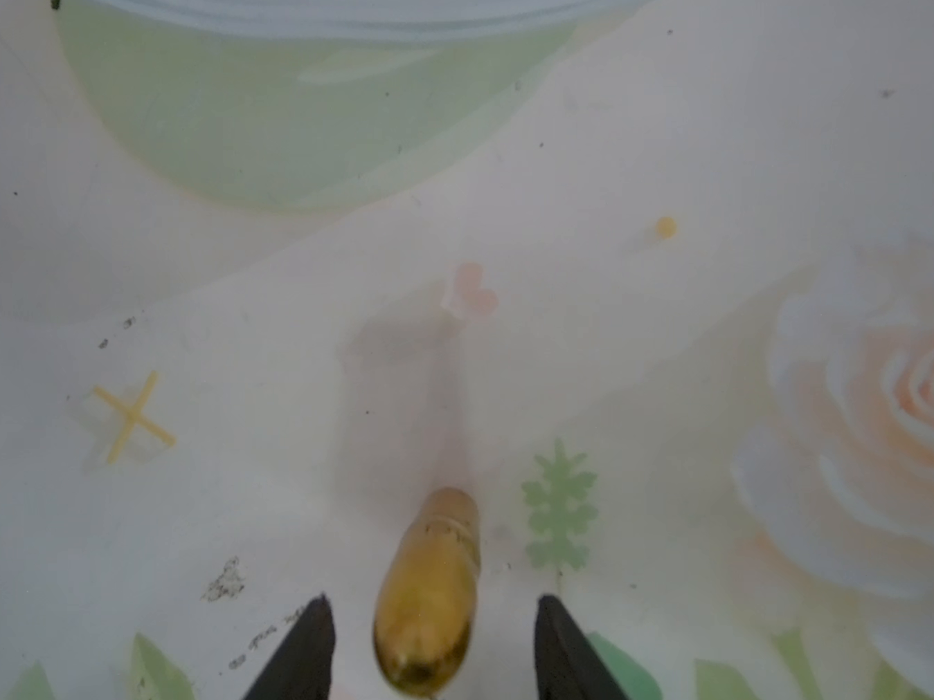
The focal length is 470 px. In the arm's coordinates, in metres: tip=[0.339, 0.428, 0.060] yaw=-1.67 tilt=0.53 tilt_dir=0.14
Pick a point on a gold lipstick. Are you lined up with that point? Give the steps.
Gold lipstick: pixel (431, 565)
Spot straight below the gripper: (435, 616)
Error right in the image ≈ 0.000 m
Error up in the image ≈ 0.012 m
Image right, in the arm's axes = (cos(yaw), sin(yaw)) = (cos(-1.67), sin(-1.67)) = (-0.099, -0.995)
Image up, in the arm's axes = (-sin(yaw), cos(yaw)) = (0.995, -0.099)
Move = error right * image right + error up * image up = 0.000 * (-0.099, -0.995) + 0.012 * (0.995, -0.099) = (0.012, -0.001) m
Goal = tip + move = (0.339, 0.428) + (0.012, -0.001) = (0.351, 0.427) m
Distance to move = sqrt(0.012^2 + (-0.001)^2) = 0.012 m
Lined up (within 0.02 m)? 0.012 < 0.02, so yes
